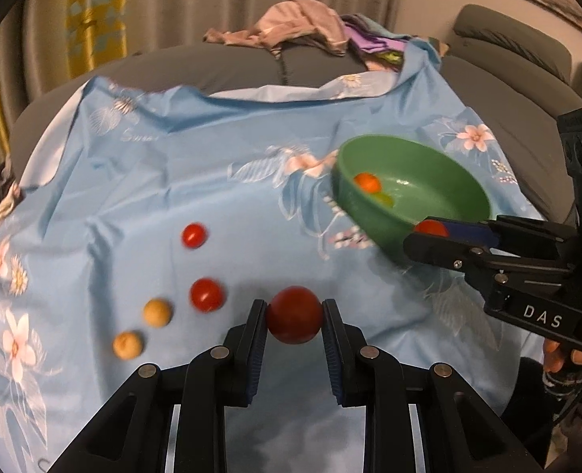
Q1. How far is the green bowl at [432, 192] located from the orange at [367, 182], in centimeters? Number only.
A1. 12.3

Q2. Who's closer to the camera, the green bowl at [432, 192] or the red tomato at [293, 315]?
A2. red tomato

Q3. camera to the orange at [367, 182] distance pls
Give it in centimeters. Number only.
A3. 30.7

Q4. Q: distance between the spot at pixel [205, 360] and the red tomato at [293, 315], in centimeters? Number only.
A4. 4.7

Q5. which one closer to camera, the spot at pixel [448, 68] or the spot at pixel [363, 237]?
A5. spot at pixel [363, 237]

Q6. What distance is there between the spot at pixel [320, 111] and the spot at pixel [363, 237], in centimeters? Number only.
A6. 44.8

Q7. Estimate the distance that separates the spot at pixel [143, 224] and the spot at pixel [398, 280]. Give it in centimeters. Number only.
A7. 29.5

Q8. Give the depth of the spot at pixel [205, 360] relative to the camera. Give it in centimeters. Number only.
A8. 7.1

